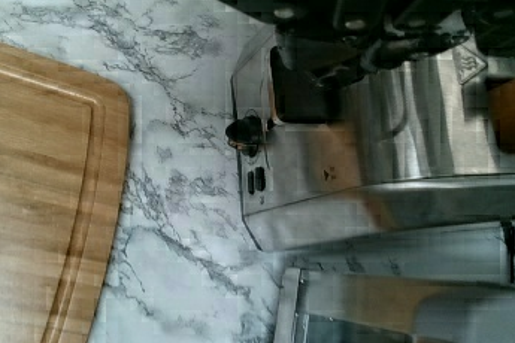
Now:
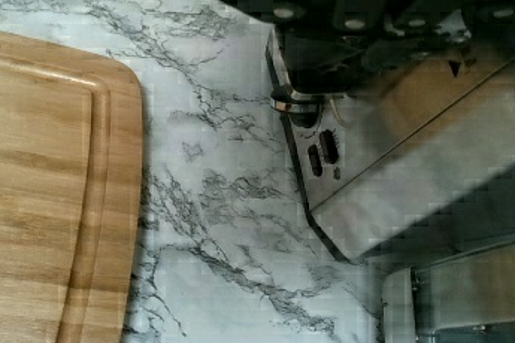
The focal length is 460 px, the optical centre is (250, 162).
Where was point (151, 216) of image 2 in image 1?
[128, 204]
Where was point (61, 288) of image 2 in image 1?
[61, 256]
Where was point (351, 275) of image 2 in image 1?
[269, 257]
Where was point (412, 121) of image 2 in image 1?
[306, 192]
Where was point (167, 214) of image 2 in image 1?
[140, 202]
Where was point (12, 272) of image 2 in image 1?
[28, 242]
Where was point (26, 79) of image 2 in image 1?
[41, 94]
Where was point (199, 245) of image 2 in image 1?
[161, 227]
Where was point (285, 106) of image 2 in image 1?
[236, 145]
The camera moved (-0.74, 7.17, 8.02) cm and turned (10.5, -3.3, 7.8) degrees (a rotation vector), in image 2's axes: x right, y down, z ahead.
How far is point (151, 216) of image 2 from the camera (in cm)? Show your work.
Same point in image 1: (128, 204)
Lens distortion: small
Without the rotation = (128, 204) rotated by (-10.5, 3.3, -7.8) degrees = (165, 305)
Shift in y = 305 - 216 = 89 px
Pixels from centre = 305 - 162 = 143 px
Depth = (focal length × move down - pixels from centre × move ahead) / shift = (460 × 7.17 - 143 × 8.02) / 89 = (3298.2 - 1146.86) / 89 = 2151.34 / 89 = 24.2 cm
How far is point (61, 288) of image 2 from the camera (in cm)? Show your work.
Same point in image 1: (61, 256)
Lens distortion: small
Without the rotation = (61, 256) rotated by (-10.5, 3.3, -7.8) degrees = (102, 370)
Shift in y = 370 - 288 = 82 px
Pixels from centre = 370 - 162 = 208 px
Depth = (focal length × move down - pixels from centre × move ahead) / shift = (460 × 7.17 - 208 × 8.02) / 82 = (3298.2 - 1668.16) / 82 = 1630.04 / 82 = 19.9 cm
